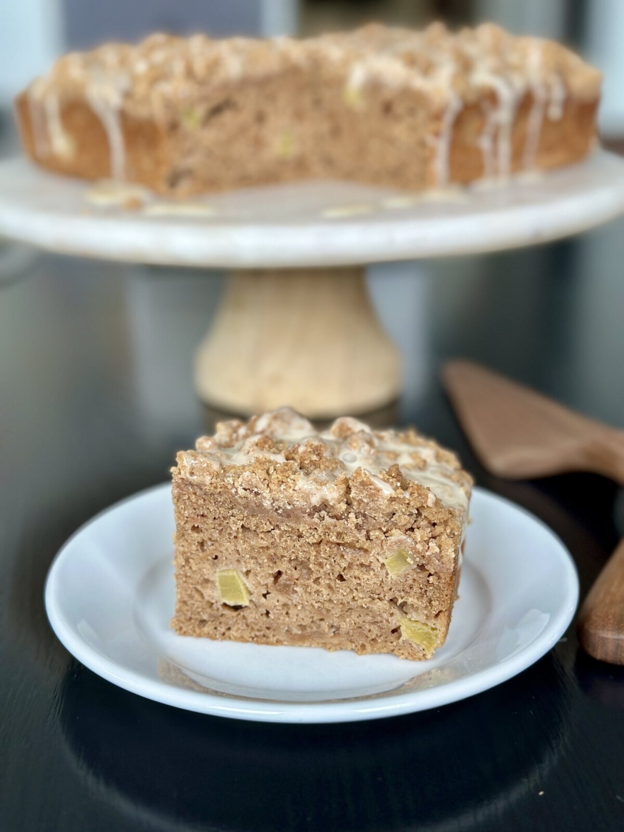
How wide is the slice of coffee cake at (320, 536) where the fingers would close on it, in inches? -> Around 3.3 inches.
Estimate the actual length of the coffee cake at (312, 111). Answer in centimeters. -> Around 25.2 centimeters.
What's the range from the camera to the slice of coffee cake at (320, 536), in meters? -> Around 0.442 meters.
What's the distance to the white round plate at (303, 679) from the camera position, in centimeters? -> Around 43.5 centimeters.
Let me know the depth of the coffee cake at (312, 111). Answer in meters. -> Around 0.707 meters.
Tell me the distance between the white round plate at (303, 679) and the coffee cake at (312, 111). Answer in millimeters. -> Around 348 millimeters.
